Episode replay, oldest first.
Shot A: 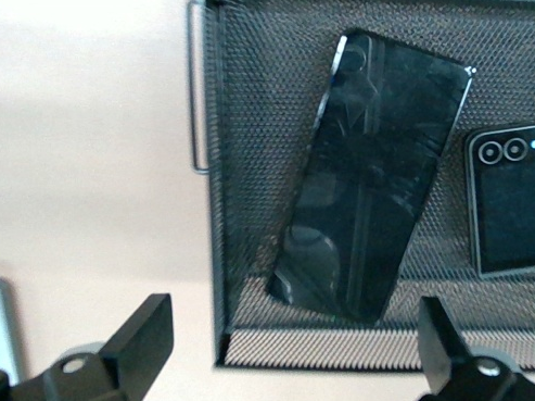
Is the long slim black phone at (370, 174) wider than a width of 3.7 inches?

No.

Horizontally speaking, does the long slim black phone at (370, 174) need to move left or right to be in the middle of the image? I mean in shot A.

left

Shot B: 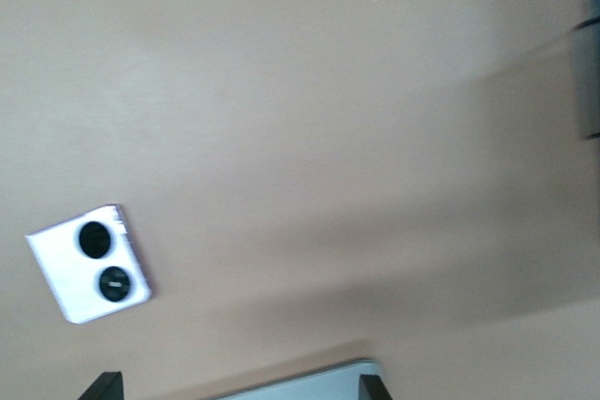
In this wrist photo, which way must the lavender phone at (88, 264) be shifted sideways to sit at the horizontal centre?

right

